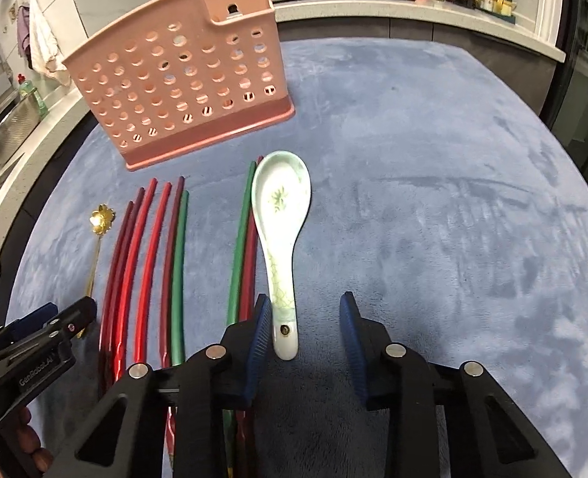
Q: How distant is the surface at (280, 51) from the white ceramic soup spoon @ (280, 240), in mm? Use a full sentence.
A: A string stretched from the white ceramic soup spoon @ (280, 240) to the surface at (280, 51) would measure 156 mm.
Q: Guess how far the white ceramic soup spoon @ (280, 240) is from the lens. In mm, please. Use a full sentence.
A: Relative to the camera, the white ceramic soup spoon @ (280, 240) sits at a depth of 153 mm.
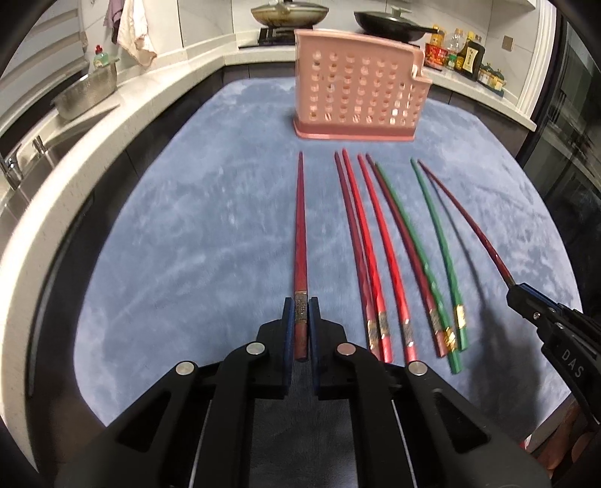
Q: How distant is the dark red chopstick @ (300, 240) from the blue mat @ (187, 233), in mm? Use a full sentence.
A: A string stretched from the blue mat @ (187, 233) to the dark red chopstick @ (300, 240) would measure 109 mm.
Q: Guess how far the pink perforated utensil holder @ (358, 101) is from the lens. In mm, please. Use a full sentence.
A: Relative to the camera, the pink perforated utensil holder @ (358, 101) sits at a depth of 248 mm.
